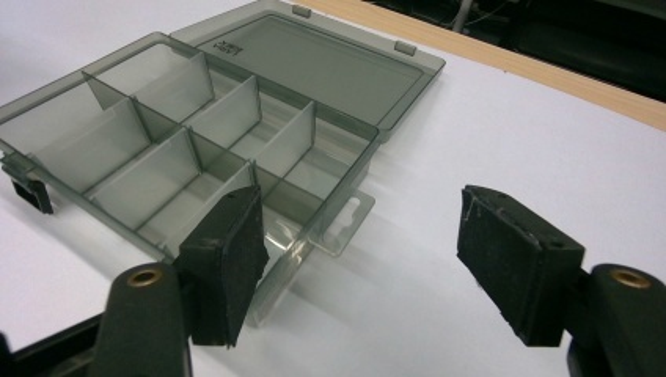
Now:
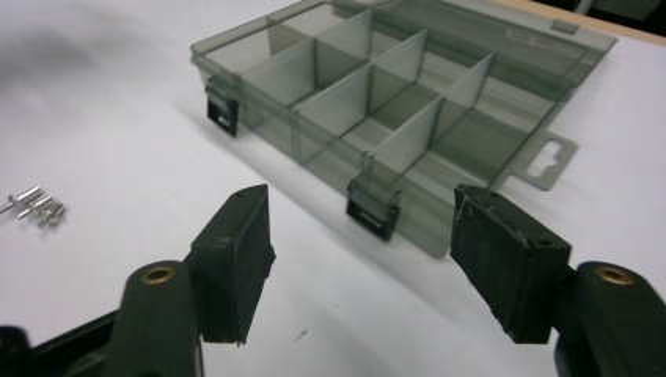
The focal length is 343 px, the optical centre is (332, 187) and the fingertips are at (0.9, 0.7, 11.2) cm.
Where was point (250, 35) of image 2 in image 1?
[62, 93]
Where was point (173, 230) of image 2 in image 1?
out of view
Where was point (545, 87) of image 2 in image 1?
[363, 131]
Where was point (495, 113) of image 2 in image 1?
[332, 152]
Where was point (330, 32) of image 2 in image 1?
[152, 86]
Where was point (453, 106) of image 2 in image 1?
[263, 171]
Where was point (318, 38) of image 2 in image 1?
[136, 96]
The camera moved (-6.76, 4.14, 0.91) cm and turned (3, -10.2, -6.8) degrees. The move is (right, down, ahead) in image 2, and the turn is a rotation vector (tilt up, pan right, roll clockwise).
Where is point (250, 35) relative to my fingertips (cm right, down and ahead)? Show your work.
Match in image 1: (62, 93)
Lens distortion: small
Without the rotation = (62, 93) rotated by (-3, 10.2, 6.8) degrees = (162, 97)
Disparity in x = 162 - 250 = -88 px
Pixels from centre = 162 - 332 = -170 px
Depth = (focal length * move right - pixels from centre * move ahead) / disparity = (343 * (-6.76) - (-170) * 0.91) / (-88) = (-2318.68 - (-154.7)) / (-88) = -2163.98 / (-88) = 24.6 cm
Right of the camera = (x - centre x) * depth / focal length = (250 - 332) * 24.6 / 343 = -5.9 cm
Down from the camera = (y - centre y) * depth / focal length = (35 - 187) * 24.6 / 343 = -10.9 cm
From the fingertips = (right, down, depth) - fingertips = (-5.9, -10.9, 24.6) - (0.9, 0.7, 11.2) = (-6.8, -11.6, 13.4) cm
Between the fingers? no
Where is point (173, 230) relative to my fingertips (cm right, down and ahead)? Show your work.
Match in image 1: out of view, so can't triangulate
Estimated depth: about 17.7 cm
Right of the camera = (x - centre x) * depth / focal length = (173 - 332) * 17.7 / 343 = -8.2 cm
Down from the camera = (y - centre y) * depth / focal length = (230 - 187) * 17.7 / 343 = 2.2 cm
From the fingertips = (right, down, depth) - fingertips = (-8.2, 2.2, 17.7) - (0.9, 0.7, 11.2) = (-9.1, 1.5, 6.5) cm
Between the fingers? no
